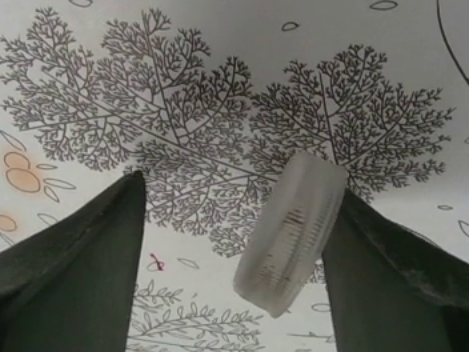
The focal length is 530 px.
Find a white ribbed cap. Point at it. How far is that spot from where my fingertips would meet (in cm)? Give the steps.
Where the fingertips would meet: pixel (229, 186), depth ≈ 14.9 cm
White ribbed cap: pixel (291, 232), depth ≈ 12.4 cm
Ahead = object depth − fingertip depth = 12.4 − 14.9 = -2.5 cm
Right of the fingertips ≈ 1.5 cm
Down from the fingertips ≈ 0.8 cm
Total distance = √(ahead² + right² + down²) = √((-2.5)² + 1.5² + 0.8²) = 3.0 cm
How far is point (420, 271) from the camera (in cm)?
8.0
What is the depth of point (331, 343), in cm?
19.2
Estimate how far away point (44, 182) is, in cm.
16.4
